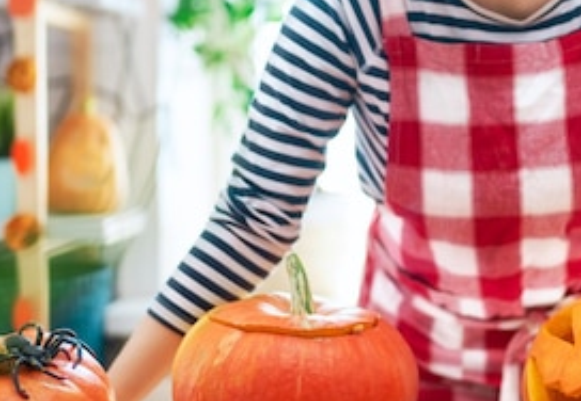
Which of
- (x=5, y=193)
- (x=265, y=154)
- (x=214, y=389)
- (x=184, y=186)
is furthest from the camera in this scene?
(x=184, y=186)

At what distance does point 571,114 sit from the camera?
1.25m

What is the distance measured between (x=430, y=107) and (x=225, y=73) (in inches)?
52.6

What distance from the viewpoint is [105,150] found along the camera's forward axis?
2294mm

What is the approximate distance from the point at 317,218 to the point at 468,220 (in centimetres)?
124

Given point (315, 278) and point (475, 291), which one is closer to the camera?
point (475, 291)

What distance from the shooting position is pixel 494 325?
1378 mm

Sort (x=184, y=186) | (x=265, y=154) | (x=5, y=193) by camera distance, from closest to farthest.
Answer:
(x=265, y=154) < (x=5, y=193) < (x=184, y=186)

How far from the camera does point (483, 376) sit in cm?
139

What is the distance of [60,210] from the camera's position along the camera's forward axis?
225 cm

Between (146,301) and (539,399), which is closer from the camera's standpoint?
(539,399)

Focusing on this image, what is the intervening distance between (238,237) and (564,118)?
0.37 m

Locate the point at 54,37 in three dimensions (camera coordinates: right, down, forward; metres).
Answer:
(-0.46, -0.32, 2.42)

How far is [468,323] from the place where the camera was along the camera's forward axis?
4.55 ft

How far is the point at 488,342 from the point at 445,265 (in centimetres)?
10

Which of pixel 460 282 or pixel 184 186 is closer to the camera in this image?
pixel 460 282

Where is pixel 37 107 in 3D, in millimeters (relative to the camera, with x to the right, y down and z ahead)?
(-431, -160, 2121)

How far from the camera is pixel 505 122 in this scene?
1.26 m

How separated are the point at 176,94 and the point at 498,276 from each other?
124cm

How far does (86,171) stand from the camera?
225cm

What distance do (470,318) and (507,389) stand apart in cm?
10

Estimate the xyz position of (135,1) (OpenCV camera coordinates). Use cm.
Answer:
(-30, -38, 234)

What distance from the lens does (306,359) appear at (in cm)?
93
